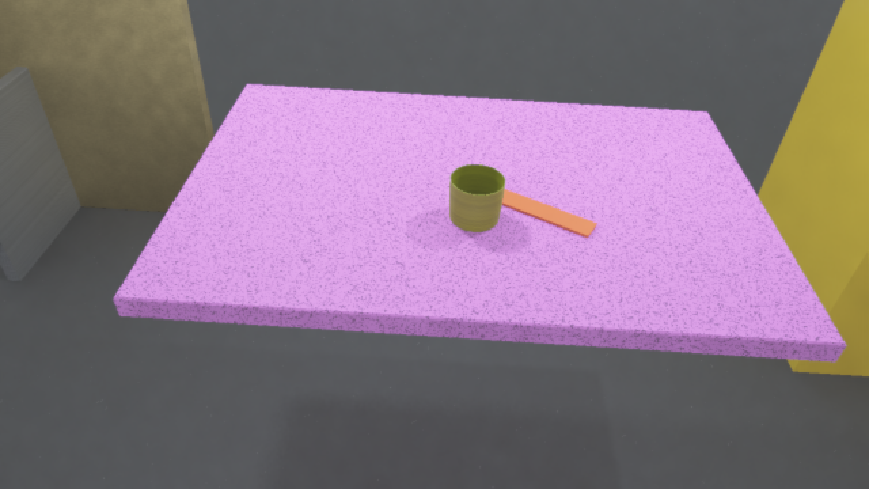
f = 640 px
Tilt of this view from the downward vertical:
50 degrees
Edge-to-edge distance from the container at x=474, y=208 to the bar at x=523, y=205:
1.1 centimeters
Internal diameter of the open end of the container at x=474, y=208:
6.6 centimeters
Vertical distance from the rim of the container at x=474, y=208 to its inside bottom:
5.0 centimeters
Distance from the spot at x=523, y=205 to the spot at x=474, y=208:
9.4 centimeters
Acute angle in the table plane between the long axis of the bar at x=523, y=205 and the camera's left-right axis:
32 degrees
